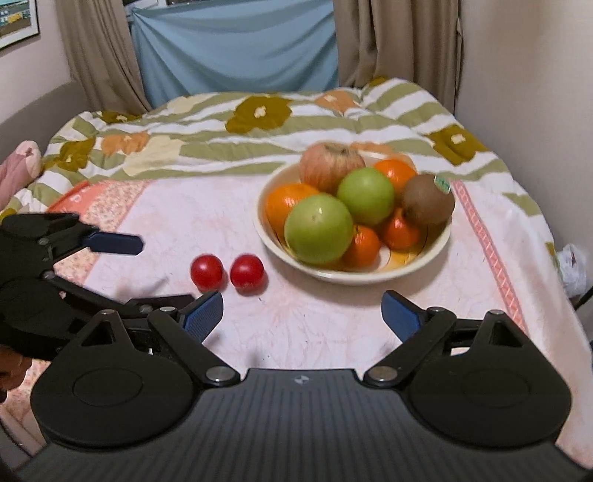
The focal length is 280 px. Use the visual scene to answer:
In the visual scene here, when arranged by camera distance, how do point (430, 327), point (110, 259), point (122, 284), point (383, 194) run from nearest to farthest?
point (430, 327)
point (383, 194)
point (122, 284)
point (110, 259)

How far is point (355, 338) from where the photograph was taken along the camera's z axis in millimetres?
196

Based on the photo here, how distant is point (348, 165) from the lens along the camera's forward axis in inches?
10.23

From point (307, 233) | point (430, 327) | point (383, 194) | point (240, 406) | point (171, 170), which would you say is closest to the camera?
point (240, 406)

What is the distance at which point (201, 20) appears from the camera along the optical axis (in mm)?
1094

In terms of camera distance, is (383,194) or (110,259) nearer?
(383,194)

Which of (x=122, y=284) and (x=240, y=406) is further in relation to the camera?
(x=122, y=284)

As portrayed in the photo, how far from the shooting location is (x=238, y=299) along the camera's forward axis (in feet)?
0.751

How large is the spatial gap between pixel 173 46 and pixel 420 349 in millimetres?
1708

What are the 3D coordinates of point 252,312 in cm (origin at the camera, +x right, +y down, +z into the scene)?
(-4.0, 6.7, 21.9)

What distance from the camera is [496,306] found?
0.646ft

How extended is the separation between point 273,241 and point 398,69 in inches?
46.97

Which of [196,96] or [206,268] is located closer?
[206,268]

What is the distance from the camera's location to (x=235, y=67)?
1.288 m

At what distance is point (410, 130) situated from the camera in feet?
2.499

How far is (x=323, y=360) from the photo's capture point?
0.185 meters

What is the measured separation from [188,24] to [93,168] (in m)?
0.939

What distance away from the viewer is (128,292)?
238 mm

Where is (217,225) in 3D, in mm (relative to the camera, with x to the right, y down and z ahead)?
(-93, -6, 301)

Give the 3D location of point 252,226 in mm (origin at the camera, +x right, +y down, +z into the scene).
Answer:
(-51, -5, 295)

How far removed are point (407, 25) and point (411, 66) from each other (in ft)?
0.698

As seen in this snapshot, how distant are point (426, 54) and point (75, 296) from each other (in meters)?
1.480

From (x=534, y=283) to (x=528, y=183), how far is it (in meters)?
0.835
